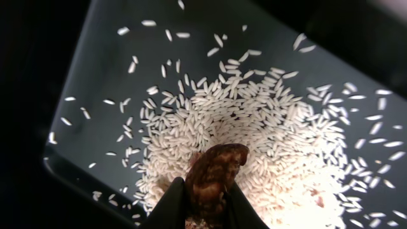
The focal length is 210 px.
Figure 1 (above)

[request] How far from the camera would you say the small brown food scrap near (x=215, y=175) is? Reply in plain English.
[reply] It's about 0.085 metres away.
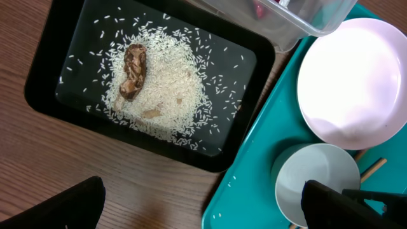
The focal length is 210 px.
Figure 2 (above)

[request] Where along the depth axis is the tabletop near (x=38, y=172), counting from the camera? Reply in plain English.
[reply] 0.294 metres from the camera.
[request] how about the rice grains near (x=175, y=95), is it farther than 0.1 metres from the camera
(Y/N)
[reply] Y
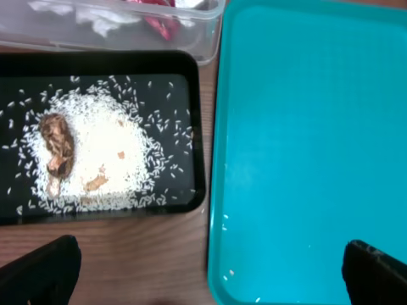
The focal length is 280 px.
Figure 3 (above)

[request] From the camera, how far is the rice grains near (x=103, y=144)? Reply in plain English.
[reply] I'd say 0.329 metres.
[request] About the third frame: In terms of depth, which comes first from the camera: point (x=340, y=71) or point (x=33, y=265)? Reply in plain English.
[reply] Point (x=33, y=265) is closer.
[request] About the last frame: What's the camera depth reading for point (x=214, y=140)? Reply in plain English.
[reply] I'd estimate 0.334 metres.
